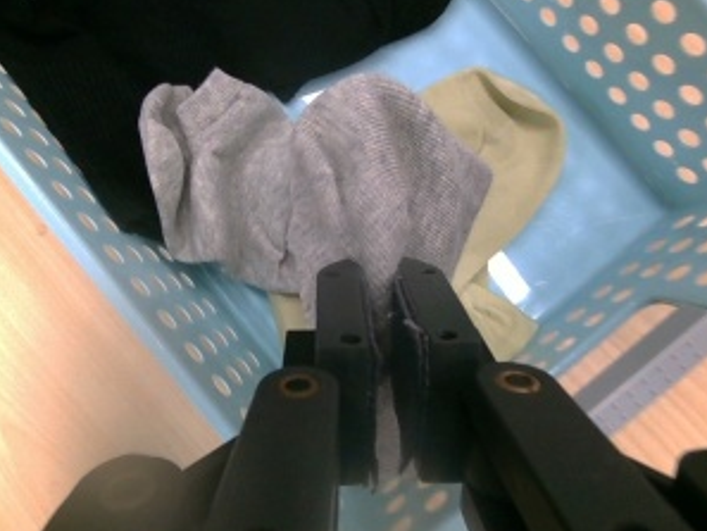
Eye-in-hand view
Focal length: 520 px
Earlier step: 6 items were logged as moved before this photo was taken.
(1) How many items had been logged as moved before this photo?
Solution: 6 items had been logged as moved.
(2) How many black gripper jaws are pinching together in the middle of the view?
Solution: Two jaws
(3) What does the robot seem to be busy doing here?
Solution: Handling laundry in a basket
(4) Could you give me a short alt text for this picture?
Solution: A black gripper pinches grey fabric over a light blue basket holding other clothing.
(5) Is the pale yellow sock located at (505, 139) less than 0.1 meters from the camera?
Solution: No.
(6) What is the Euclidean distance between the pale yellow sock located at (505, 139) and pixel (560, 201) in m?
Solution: Approx. 0.039 meters.
